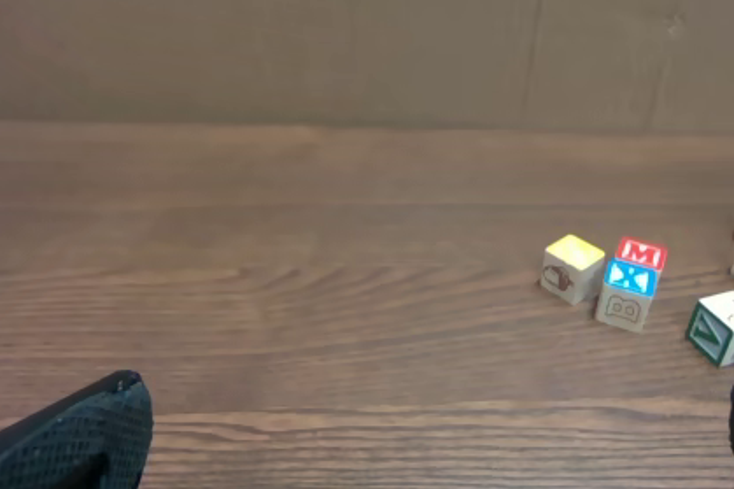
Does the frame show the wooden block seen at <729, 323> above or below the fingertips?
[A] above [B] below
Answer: A
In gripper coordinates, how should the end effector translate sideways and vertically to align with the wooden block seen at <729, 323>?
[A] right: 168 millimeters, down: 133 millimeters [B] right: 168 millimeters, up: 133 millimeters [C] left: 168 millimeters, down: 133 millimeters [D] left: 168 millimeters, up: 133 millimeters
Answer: A
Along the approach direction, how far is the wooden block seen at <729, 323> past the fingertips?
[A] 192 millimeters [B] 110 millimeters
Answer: A
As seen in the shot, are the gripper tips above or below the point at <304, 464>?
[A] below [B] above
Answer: B
